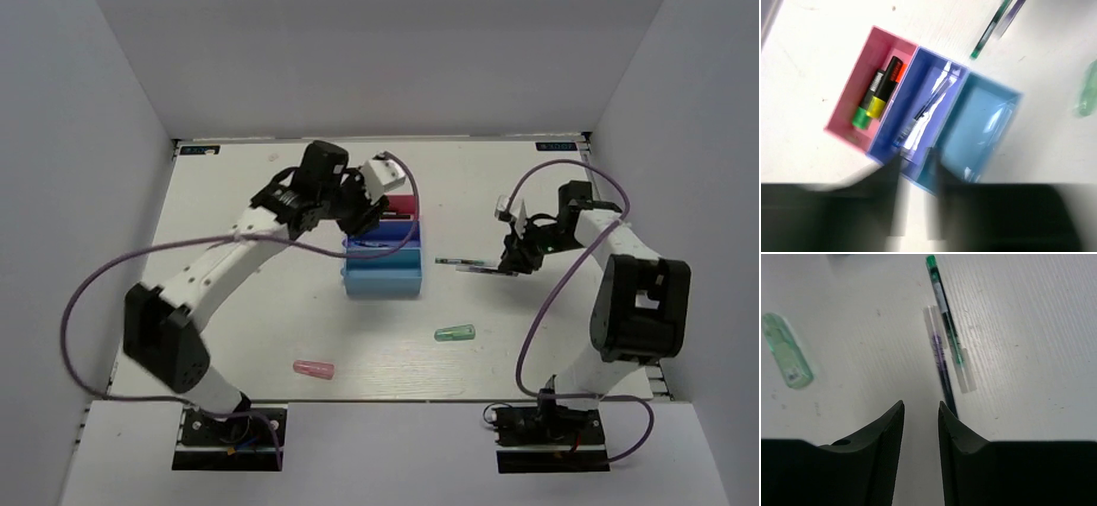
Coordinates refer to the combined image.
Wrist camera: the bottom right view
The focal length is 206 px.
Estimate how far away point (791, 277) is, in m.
0.221
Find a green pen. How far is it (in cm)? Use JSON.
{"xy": [944, 322], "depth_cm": 20.7}
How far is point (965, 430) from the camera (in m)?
0.093
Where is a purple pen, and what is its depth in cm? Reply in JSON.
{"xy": [939, 359], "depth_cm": 21.1}
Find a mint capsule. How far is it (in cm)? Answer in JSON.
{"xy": [787, 359], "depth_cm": 21.5}
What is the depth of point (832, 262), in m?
0.217
